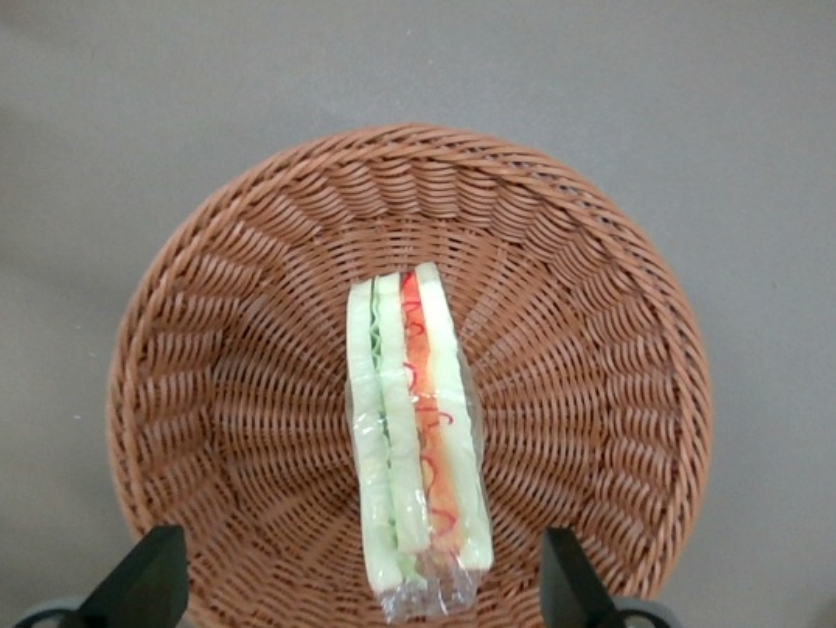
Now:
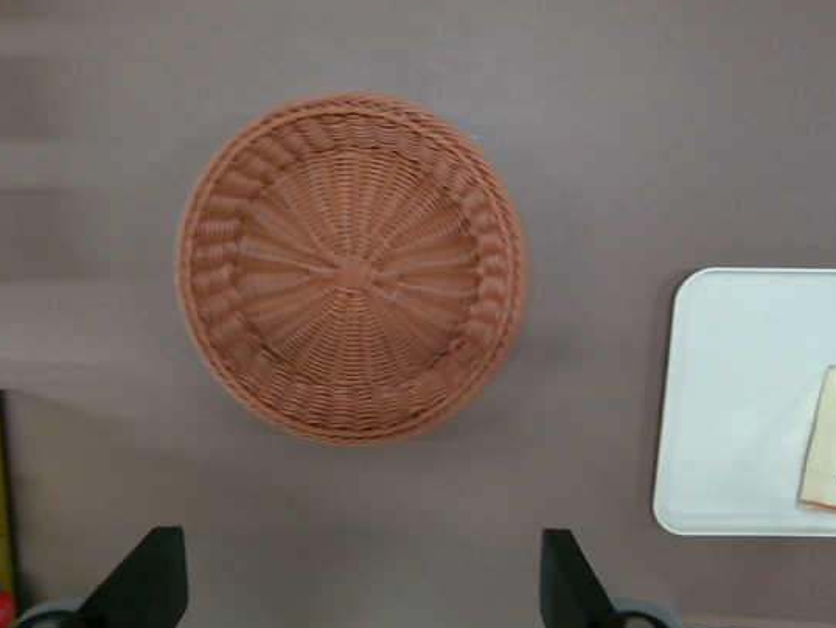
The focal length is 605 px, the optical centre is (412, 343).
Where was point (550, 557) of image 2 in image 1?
on the gripper
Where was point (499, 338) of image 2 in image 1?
hidden
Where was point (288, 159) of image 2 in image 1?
[377, 209]
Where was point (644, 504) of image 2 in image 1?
out of view
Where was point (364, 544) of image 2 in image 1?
out of view
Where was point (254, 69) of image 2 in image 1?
[377, 54]
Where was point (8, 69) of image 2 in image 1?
out of view
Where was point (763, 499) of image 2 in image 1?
out of view
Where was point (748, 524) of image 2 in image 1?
out of view
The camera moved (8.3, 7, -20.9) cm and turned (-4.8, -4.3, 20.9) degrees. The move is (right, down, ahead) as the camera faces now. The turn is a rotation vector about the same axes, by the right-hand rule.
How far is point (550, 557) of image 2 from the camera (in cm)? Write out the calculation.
In image 1: it moves with the camera, so can't triangulate
Depth by eye ≈ 13.6 cm
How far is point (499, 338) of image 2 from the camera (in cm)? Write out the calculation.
In image 1: hidden, so can't triangulate
Depth by eye ≈ 50.5 cm
